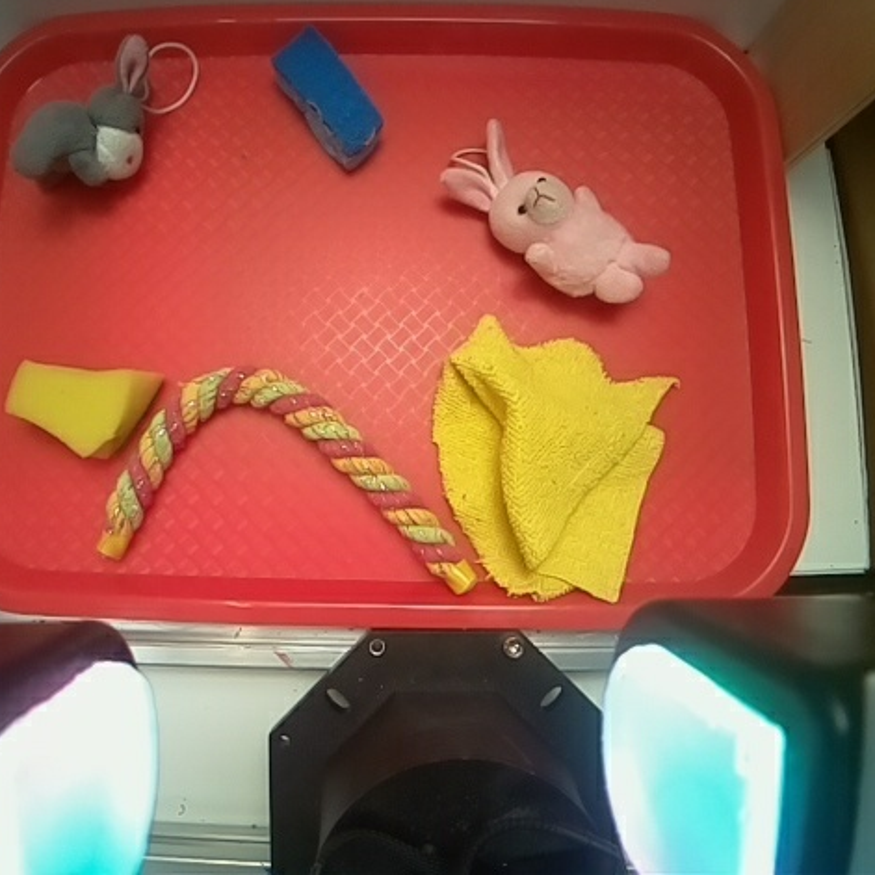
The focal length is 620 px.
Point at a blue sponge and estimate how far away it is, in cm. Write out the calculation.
Position in the image: (327, 95)
Endpoints: (290, 44), (370, 156)
Span in the image = sqrt((370 - 290)^2 + (156 - 44)^2) = 138 px
Actual span ≈ 7.1 cm
Distance = focal length * actual span / span in the image = 620 * 7.1 / 138 = 31.9 cm
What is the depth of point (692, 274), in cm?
31.4
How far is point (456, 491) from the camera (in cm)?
29.6
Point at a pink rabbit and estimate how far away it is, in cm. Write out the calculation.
Position in the image: (560, 229)
Endpoints: (478, 165), (640, 293)
Span in the image = sqrt((640 - 478)^2 + (293 - 165)^2) = 206 px
Actual span ≈ 10.2 cm
Distance = focal length * actual span / span in the image = 620 * 10.2 / 206 = 30.7 cm
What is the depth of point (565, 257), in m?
0.288
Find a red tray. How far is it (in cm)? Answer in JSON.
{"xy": [353, 597], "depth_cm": 29.0}
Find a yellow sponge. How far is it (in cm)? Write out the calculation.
Position in the image: (82, 405)
Endpoints: (5, 405), (142, 417)
Span in the image = sqrt((142 - 5)^2 + (417 - 405)^2) = 138 px
Actual span ≈ 6.4 cm
Distance = focal length * actual span / span in the image = 620 * 6.4 / 138 = 28.8 cm
